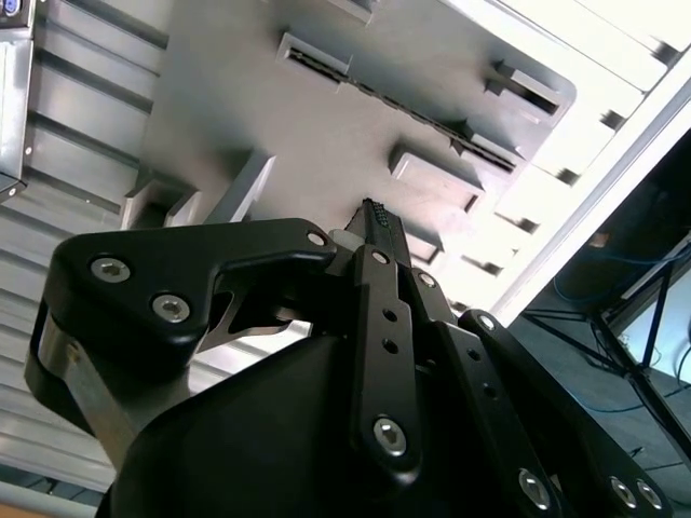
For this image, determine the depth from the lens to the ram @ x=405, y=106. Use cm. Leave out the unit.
24.5
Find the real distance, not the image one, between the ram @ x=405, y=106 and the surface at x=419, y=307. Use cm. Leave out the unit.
16.4
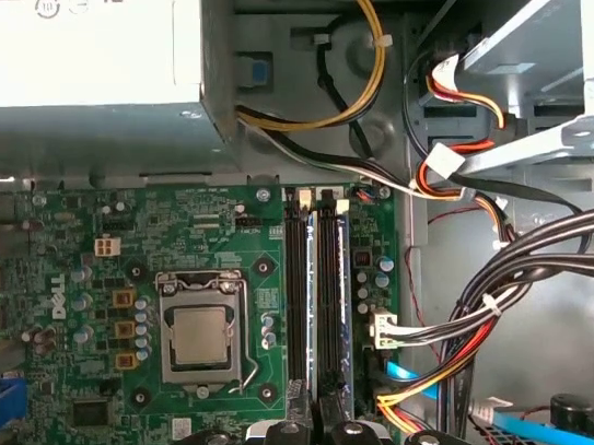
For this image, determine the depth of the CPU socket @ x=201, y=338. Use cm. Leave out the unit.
25.0
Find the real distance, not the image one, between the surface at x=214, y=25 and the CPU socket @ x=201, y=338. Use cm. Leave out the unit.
17.1
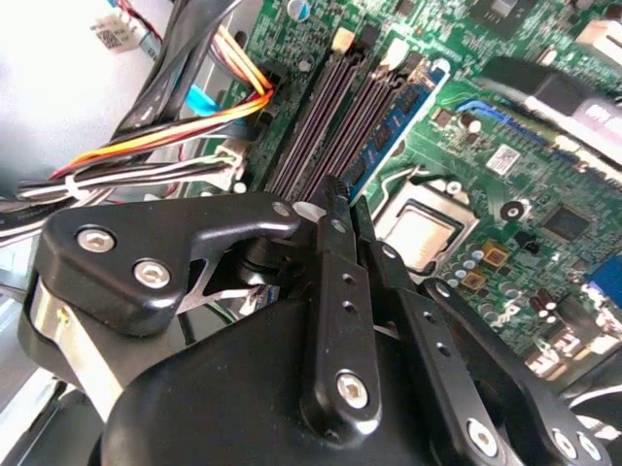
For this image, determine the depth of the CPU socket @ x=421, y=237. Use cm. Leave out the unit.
20.6
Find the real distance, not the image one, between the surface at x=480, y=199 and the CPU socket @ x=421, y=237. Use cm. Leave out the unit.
3.6
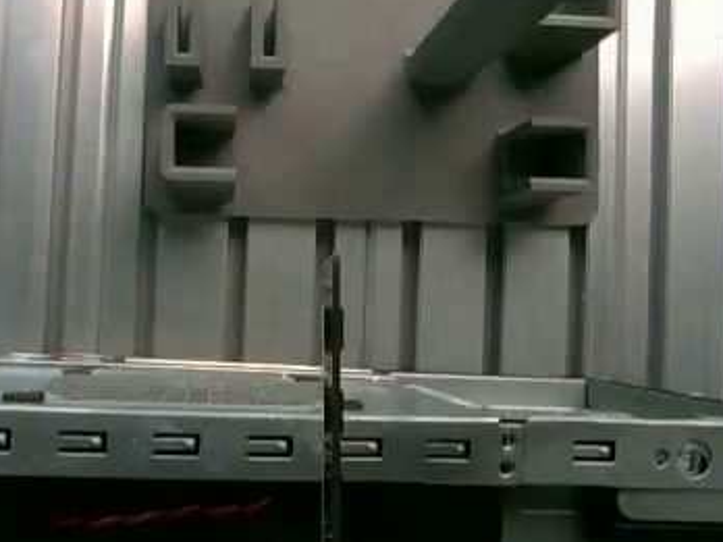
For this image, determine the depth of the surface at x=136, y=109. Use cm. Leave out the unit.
35.9
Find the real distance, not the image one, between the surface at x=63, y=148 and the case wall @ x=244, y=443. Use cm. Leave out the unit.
21.2
